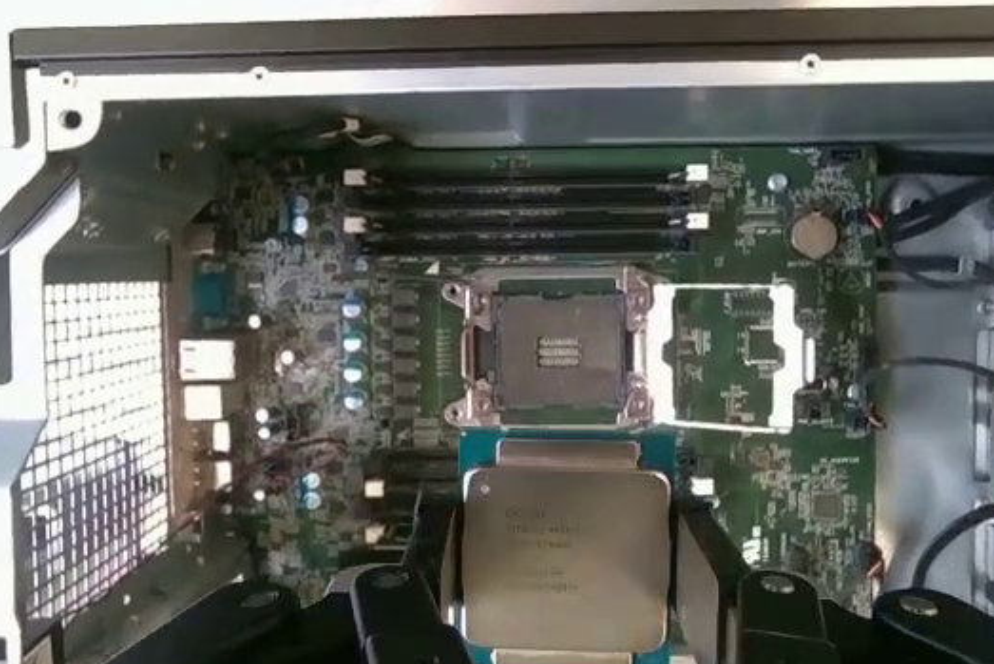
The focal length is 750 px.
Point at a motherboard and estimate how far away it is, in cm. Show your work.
Location: (432, 297)
Opposite edges: (252, 369), (862, 379)
Size in pixels = √((862 - 252)² + (379 - 369)²) = 610 px
Physical size ≈ 27.6 cm
Distance = focal length × physical size / size in pixels = 750 × 27.6 / 610 = 33.9 cm
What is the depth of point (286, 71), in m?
0.19
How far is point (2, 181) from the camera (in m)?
0.19
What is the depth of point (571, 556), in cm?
15.7
